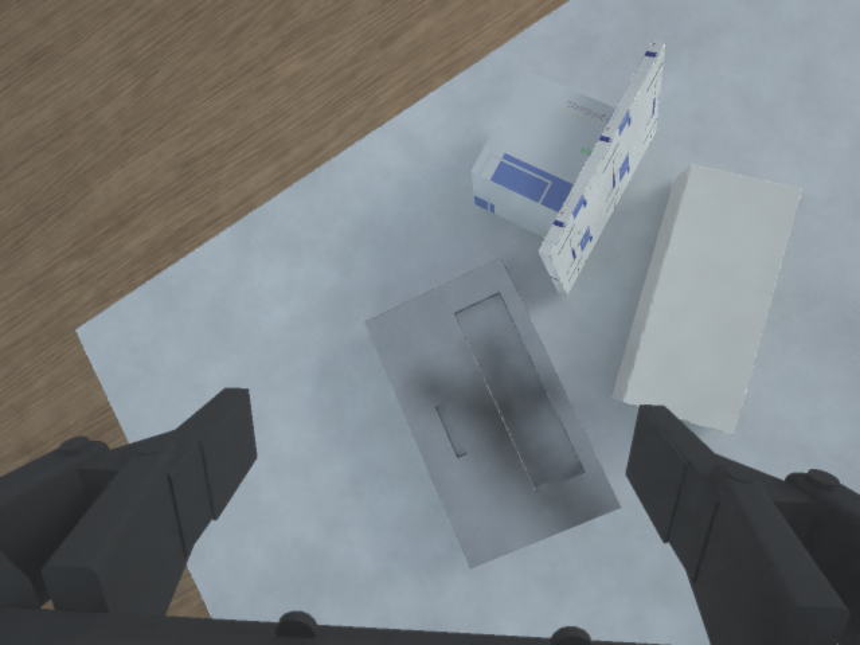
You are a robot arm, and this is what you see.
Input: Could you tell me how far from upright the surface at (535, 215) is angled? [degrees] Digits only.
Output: 0
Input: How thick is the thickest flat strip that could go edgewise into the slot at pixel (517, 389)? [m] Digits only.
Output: 0.032
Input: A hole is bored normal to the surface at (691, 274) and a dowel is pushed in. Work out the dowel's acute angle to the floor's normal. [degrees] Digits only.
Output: 0
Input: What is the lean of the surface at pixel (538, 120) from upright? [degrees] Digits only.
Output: 90
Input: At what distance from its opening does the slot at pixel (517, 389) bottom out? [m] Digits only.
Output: 0.011
